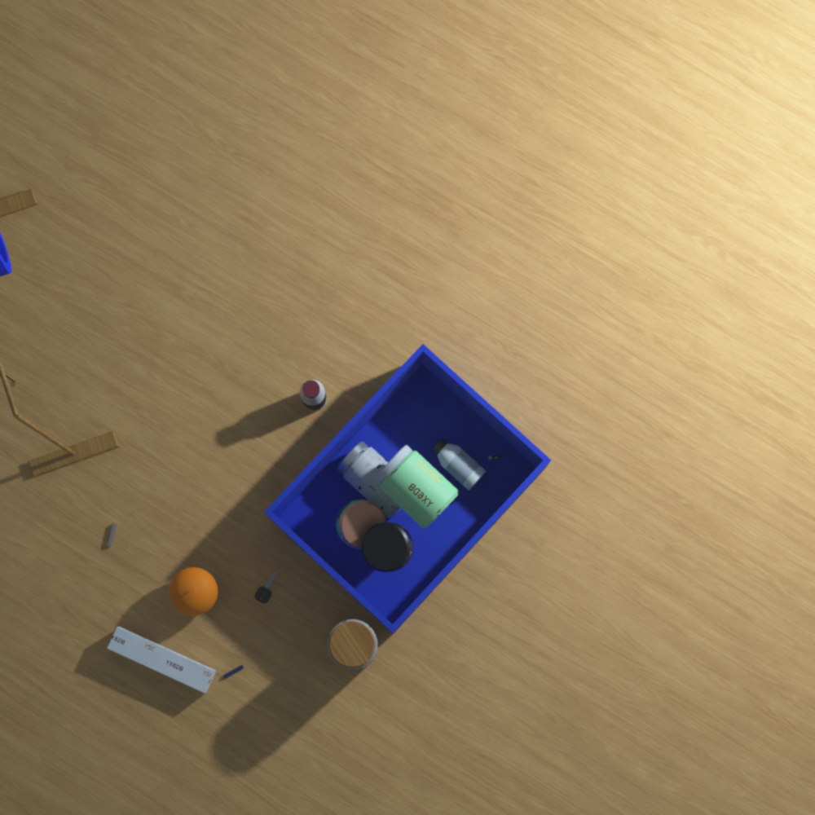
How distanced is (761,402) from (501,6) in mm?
883

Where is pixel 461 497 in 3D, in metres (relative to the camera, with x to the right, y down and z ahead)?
(0.097, 0.160, 2.881)

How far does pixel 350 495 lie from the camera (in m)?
2.881

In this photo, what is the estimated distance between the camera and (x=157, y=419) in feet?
9.529

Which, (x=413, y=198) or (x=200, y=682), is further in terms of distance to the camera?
(x=413, y=198)

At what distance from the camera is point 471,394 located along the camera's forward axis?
279.2 cm

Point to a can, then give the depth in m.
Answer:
(387, 547), 2.751 m

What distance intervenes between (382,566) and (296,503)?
22.5cm

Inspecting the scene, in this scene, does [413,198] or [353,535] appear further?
[413,198]

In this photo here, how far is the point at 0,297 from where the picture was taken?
2.939 m

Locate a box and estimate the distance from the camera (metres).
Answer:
(161, 659), 2.799 metres

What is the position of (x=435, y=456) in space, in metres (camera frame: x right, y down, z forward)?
(0.050, 0.088, 2.892)

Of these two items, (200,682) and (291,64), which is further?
(291,64)

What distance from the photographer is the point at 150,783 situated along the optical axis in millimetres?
2801

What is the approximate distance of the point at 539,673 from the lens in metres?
2.834

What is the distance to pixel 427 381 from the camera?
2914 mm

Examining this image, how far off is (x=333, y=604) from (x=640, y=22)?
122.2cm

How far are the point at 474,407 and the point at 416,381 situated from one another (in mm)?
124

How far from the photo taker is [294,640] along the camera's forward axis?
111.88 inches
